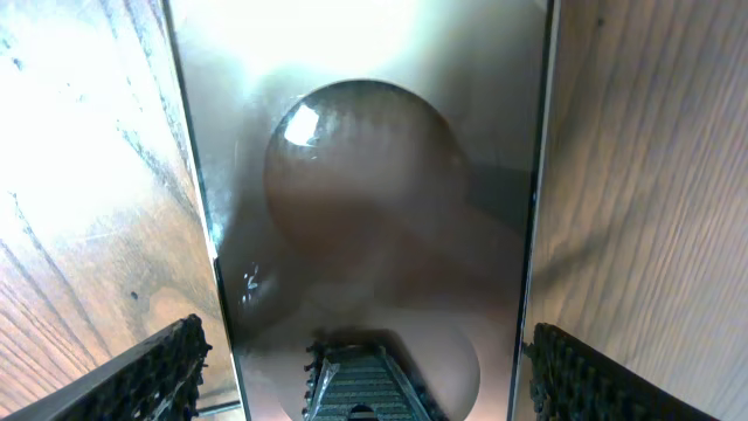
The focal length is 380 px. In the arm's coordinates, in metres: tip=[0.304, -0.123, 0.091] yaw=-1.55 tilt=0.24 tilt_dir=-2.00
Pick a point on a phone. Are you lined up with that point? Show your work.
Phone: pixel (362, 176)
Spot straight below the gripper: (372, 345)
Gap right in the image ≈ 0.016 m, after correcting for the viewing angle (in raw pixels, the point is left of the landing spot)
Gap up in the image ≈ -0.004 m
Image right, in the arm's axes = (cos(yaw), sin(yaw)) = (cos(-1.55), sin(-1.55)) = (0.021, -1.000)
Image up, in the arm's axes = (-sin(yaw), cos(yaw)) = (1.000, 0.021)
Move = gap right × image right + gap up × image up = 0.016 × (0.021, -1.000) + (-0.004) × (1.000, 0.021) = (-0.004, -0.016) m
Goal = tip + move = (0.304, -0.123) + (-0.004, -0.016) = (0.300, -0.139) m
Distance to move = √((-0.004)² + (-0.016)²) = 0.016 m
Lined up (within 0.02 m)? 0.016 < 0.02, so yes
